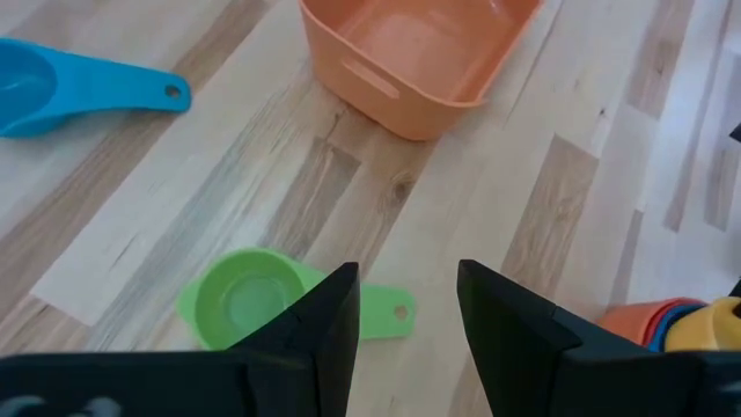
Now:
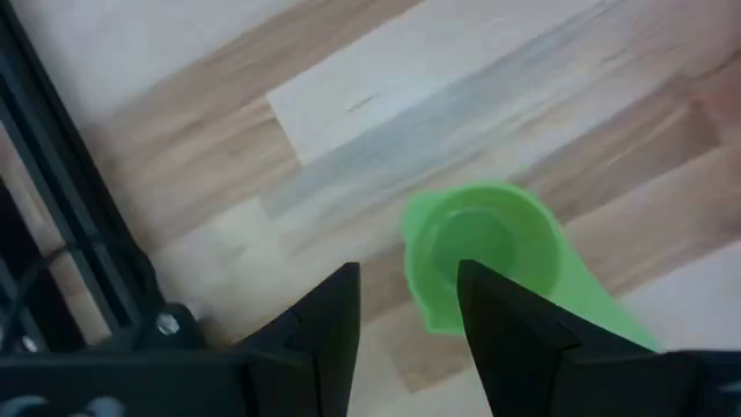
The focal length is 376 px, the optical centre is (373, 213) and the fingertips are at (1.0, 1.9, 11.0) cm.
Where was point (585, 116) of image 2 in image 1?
[282, 181]
